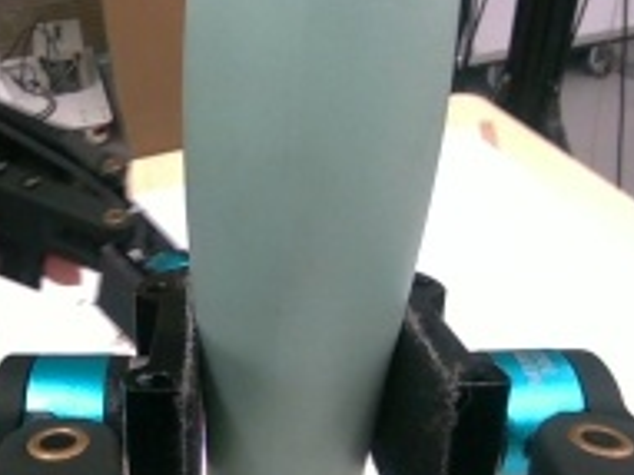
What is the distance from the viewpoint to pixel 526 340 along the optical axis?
1.455 feet

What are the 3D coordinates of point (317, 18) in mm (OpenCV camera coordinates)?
(0, -18, 63)

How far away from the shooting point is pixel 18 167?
201 mm

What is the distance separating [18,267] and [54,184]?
0.096ft

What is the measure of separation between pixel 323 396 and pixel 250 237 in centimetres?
2.2

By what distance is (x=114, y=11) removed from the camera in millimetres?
1812

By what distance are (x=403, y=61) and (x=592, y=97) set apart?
243.6 centimetres

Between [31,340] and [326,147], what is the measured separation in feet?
1.39

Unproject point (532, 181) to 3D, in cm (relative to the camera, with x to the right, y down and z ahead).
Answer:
(16.6, -4.3, 60.3)

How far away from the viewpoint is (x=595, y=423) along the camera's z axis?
71 mm

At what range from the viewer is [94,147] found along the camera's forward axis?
0.689 ft

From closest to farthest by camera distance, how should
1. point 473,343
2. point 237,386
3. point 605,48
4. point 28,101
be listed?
point 237,386
point 473,343
point 28,101
point 605,48

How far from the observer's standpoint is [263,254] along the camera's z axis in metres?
0.07

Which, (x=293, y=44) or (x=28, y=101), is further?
(x=28, y=101)

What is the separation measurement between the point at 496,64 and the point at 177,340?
2.21 metres

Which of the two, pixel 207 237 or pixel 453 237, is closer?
pixel 207 237

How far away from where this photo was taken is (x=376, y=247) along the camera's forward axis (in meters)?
0.07

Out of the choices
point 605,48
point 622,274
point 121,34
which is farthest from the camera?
point 605,48

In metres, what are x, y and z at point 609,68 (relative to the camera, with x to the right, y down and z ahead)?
(0.907, -0.528, 2.492)

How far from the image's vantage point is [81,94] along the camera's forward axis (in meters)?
2.17

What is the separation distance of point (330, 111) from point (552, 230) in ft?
1.65

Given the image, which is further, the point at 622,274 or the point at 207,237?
the point at 622,274

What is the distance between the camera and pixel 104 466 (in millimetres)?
60
